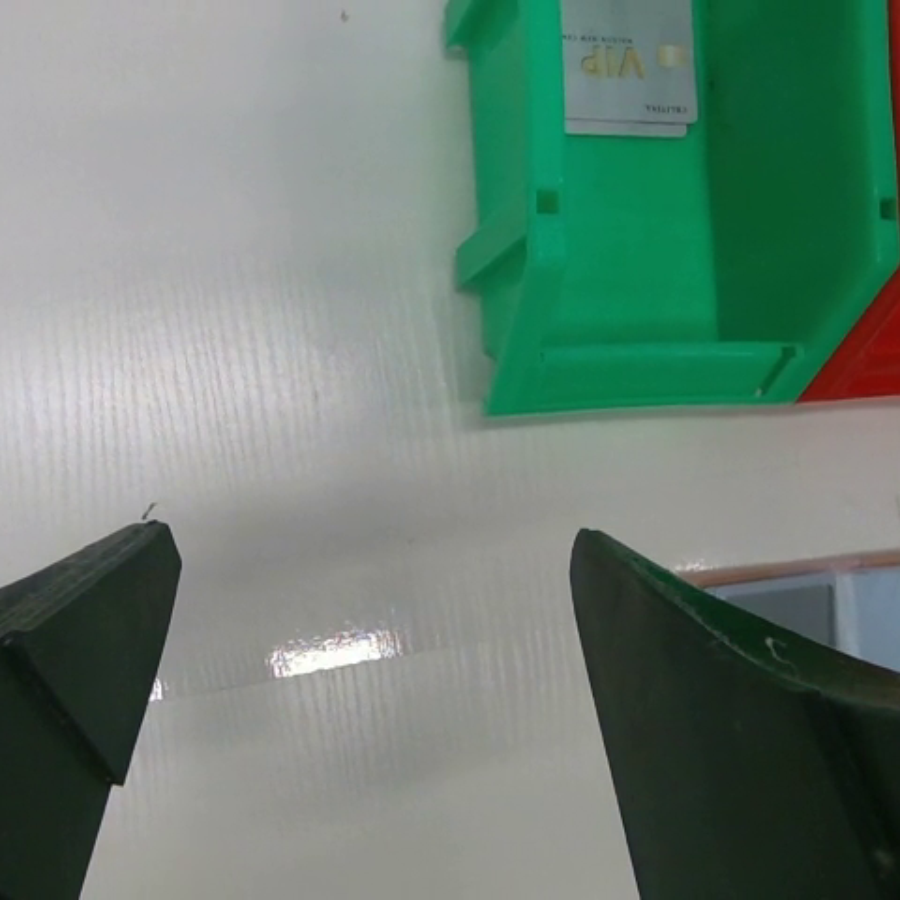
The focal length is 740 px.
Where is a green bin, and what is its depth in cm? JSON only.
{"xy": [700, 267], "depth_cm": 29.7}
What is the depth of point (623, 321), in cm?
29.0
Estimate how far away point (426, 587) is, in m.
0.274
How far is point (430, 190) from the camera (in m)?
0.277
